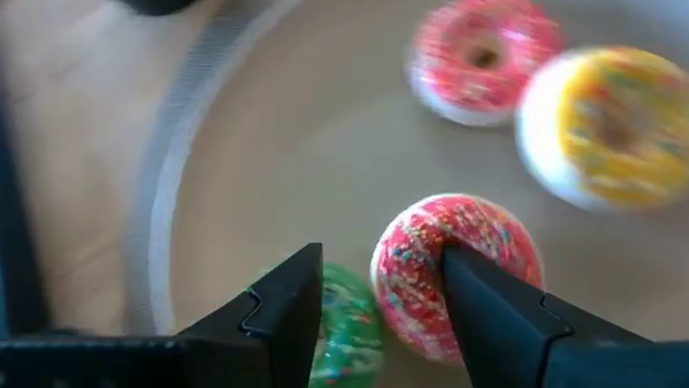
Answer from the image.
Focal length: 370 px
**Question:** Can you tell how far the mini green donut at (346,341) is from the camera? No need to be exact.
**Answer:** 11 centimetres

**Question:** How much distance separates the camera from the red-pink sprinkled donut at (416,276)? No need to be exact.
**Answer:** 11 centimetres

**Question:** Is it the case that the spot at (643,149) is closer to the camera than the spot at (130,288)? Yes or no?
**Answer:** Yes

